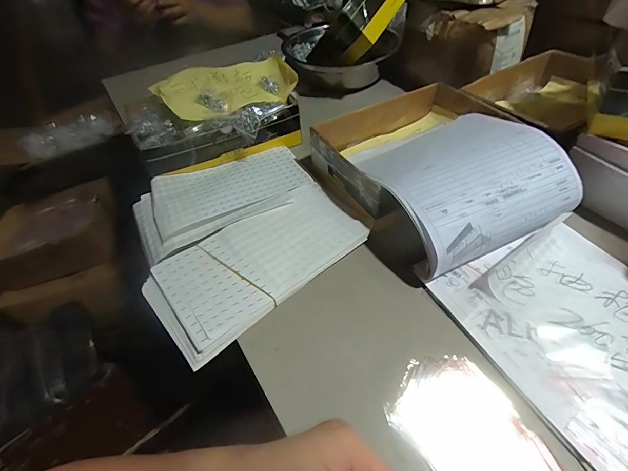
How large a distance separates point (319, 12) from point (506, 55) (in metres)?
0.85

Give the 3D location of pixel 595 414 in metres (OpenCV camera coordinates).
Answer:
(0.238, 0.151, 0.287)

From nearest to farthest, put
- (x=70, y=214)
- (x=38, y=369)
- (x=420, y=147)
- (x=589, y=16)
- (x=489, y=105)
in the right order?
1. (x=420, y=147)
2. (x=489, y=105)
3. (x=589, y=16)
4. (x=38, y=369)
5. (x=70, y=214)

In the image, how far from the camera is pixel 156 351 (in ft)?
2.35

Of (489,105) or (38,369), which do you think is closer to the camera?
(489,105)

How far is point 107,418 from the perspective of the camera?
60.7 centimetres

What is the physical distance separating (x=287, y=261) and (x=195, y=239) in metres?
0.13

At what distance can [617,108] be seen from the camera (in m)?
0.39

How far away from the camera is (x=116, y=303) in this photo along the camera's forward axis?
101.4 cm

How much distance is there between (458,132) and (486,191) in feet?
0.45

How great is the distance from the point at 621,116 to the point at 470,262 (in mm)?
241

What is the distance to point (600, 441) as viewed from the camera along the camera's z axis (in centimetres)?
27.4

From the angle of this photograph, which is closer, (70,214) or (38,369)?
(38,369)

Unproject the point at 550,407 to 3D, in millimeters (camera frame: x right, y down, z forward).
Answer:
(204, 148, 293)

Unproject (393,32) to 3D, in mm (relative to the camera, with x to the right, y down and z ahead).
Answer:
(185, -473, 792)

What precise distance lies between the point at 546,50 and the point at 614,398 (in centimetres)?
61.3

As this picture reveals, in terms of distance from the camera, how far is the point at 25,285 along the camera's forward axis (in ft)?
3.23

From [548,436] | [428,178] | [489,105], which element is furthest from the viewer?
[489,105]

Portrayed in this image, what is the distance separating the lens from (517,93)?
632 mm

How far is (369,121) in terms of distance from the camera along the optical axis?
56.0 cm

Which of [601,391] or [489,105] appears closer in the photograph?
[601,391]

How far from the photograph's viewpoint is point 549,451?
0.898ft

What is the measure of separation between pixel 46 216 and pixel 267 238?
0.91m
